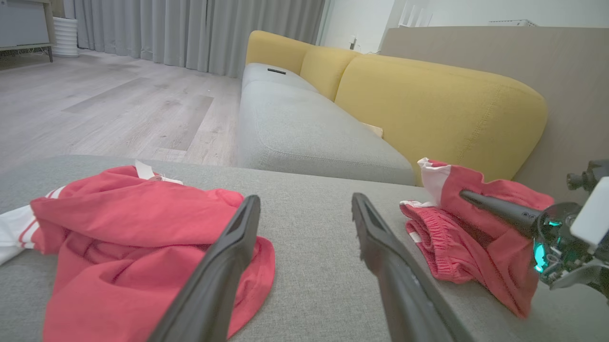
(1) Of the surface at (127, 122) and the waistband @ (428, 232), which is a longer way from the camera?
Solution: surface at (127, 122)
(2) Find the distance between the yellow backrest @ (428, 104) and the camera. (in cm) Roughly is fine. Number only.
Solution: 84
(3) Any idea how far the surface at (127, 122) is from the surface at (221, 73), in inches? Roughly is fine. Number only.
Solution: 95
